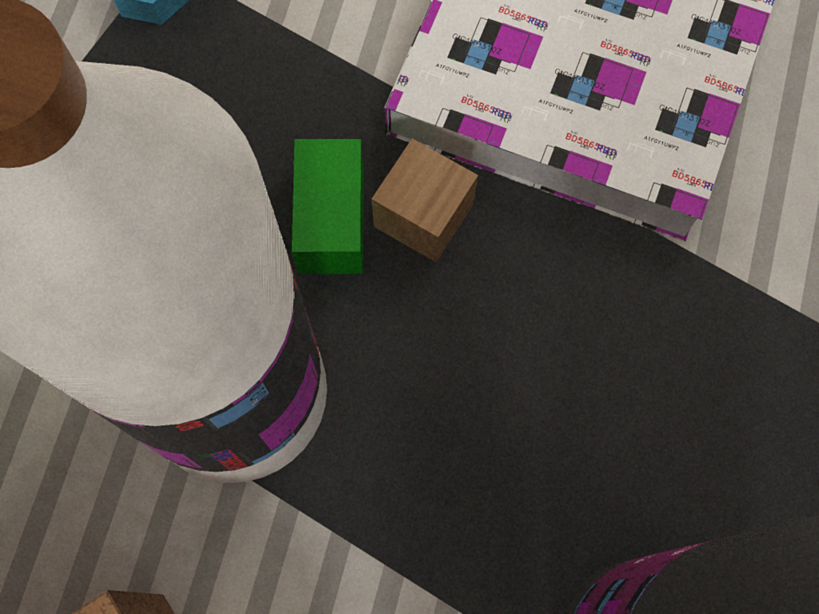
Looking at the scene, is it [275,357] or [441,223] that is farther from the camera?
[441,223]

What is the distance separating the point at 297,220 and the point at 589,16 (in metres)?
0.180

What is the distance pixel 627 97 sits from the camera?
51.2 centimetres

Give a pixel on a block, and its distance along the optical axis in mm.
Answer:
(424, 200), 491 mm

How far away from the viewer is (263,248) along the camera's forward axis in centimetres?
28.3

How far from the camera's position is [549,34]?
0.522 meters

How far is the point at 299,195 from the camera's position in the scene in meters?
0.495

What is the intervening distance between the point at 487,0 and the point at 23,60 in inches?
14.14

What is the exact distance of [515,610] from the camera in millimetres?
474

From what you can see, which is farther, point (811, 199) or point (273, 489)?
point (811, 199)

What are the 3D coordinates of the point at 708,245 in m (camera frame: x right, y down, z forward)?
(0.149, -0.031, 0.524)

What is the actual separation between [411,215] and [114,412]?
204 mm

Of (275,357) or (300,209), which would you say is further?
(300,209)

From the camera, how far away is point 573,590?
47.7cm

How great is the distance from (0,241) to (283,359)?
0.136 meters

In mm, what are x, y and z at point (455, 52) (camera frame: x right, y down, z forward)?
(23, -126, 519)

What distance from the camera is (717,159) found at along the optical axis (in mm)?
503

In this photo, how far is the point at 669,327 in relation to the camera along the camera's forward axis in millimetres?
512
